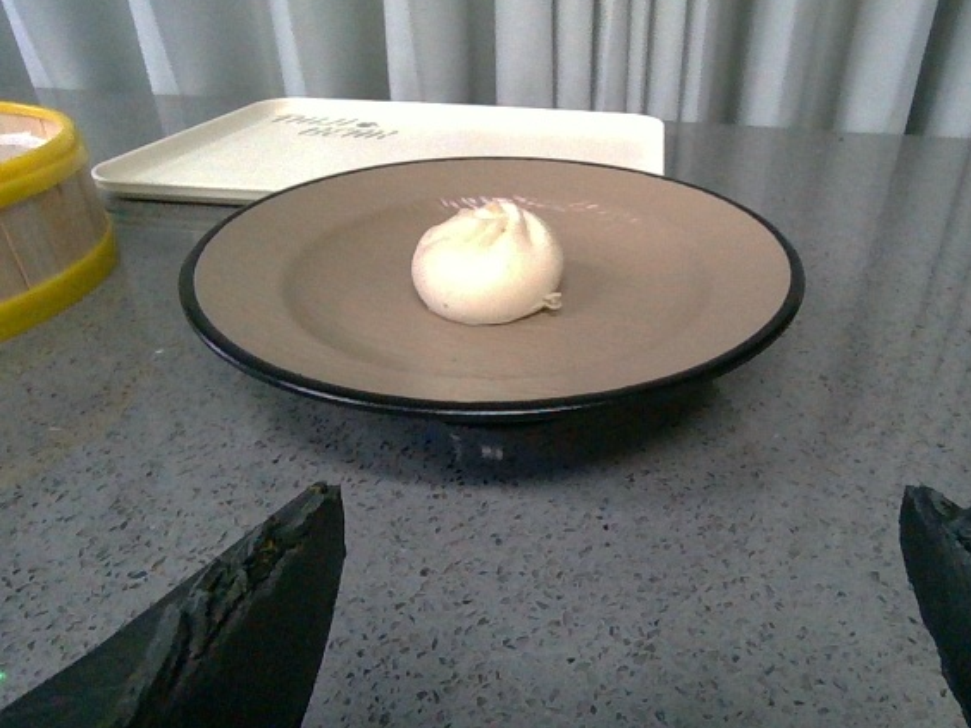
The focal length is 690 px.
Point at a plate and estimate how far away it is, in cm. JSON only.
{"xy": [682, 283], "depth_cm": 27.6}
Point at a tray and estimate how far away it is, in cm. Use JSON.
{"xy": [269, 145], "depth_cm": 57.0}
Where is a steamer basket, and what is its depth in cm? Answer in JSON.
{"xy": [59, 252], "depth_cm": 30.4}
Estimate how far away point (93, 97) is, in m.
0.76
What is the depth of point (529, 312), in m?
0.25
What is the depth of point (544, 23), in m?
0.64
